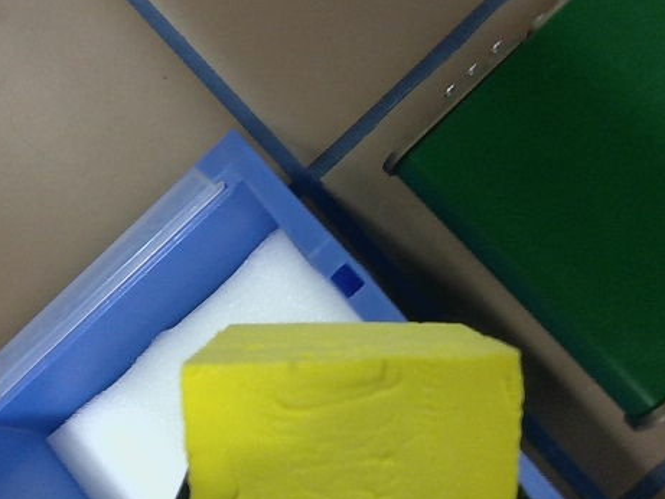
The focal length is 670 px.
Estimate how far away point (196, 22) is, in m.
0.41
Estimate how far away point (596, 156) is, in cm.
28.9
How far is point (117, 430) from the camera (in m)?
0.35
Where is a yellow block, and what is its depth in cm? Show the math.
Pixel: (352, 447)
Opposite edges: (189, 460), (517, 460)
Apparent size = 517 - 189 = 328 px
Actual size: about 6.0 cm
Depth = focal length * actual size / apparent size = 670 * 6.0 / 328 = 12.3 cm
